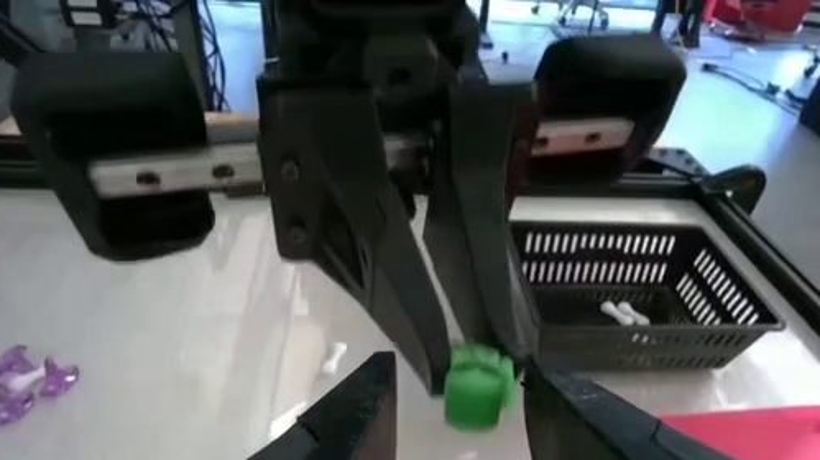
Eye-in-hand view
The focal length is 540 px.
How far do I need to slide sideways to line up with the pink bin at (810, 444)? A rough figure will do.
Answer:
18 centimeters right
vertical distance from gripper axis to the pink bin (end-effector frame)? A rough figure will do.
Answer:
11 centimeters down
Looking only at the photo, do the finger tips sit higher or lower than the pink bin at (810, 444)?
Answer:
higher
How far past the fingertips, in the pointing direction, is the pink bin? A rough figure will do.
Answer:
12 centimeters
